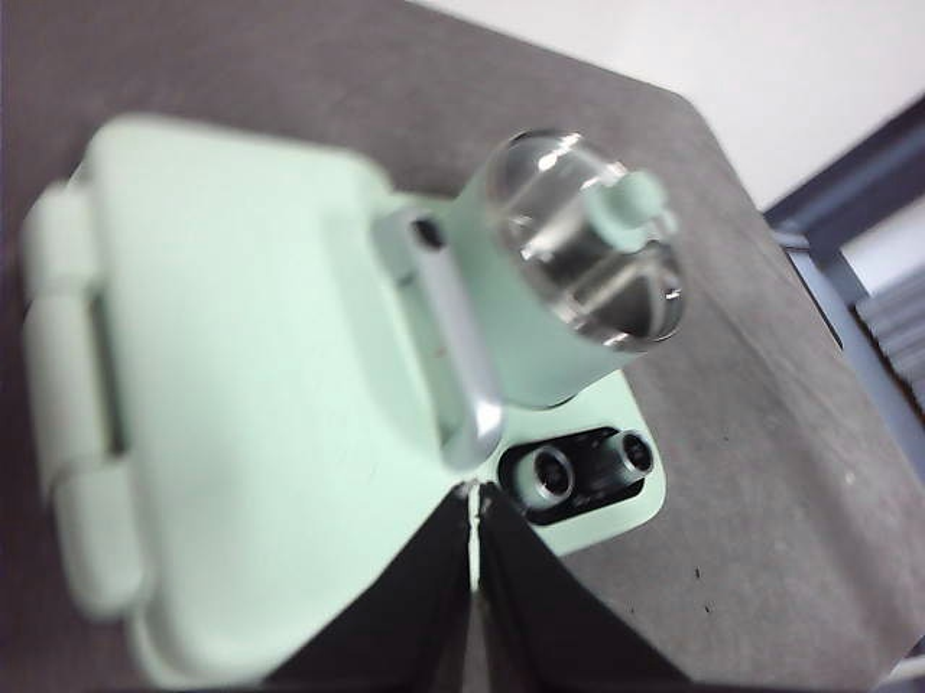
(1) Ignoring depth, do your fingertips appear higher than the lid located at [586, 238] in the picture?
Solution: No
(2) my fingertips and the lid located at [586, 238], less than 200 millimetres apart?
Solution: No
